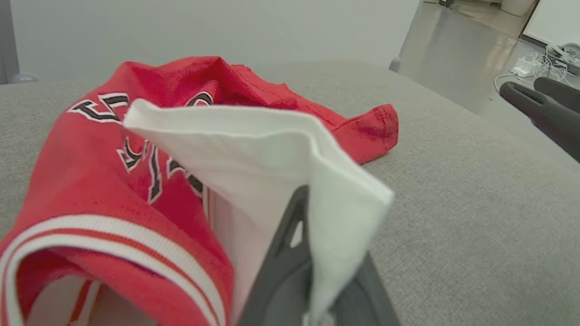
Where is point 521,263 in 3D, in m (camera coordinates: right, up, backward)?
(0.180, -0.078, -0.288)

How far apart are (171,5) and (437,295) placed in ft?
2.089

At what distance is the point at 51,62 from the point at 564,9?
3663 mm

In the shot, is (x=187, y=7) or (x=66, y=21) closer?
(x=66, y=21)

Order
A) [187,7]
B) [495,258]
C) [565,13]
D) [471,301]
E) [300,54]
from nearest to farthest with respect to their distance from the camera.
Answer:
[471,301] → [495,258] → [187,7] → [300,54] → [565,13]

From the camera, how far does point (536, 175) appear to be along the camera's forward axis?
425 mm

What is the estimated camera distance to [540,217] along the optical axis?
13.77 inches

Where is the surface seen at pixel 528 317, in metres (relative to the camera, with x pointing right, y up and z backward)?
(0.159, -0.103, -0.245)

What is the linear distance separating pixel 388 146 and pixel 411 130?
0.104 m

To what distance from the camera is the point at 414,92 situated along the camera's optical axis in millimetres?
573

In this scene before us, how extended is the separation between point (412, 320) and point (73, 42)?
63.2 cm

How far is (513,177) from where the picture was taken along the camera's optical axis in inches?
16.01

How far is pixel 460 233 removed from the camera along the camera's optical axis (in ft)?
0.974

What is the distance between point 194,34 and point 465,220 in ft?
1.969

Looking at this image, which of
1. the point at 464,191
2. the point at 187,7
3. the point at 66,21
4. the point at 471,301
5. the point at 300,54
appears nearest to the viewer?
the point at 471,301

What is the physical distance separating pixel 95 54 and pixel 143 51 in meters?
0.079

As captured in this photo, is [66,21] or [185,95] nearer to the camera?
[185,95]

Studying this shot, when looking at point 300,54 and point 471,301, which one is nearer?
point 471,301

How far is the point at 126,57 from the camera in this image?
2.218ft

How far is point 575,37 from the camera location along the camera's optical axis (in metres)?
2.960

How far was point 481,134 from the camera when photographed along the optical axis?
0.493m

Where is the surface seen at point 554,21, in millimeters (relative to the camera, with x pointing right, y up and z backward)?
(2179, 1169, -3101)

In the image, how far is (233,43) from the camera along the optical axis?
0.797 m
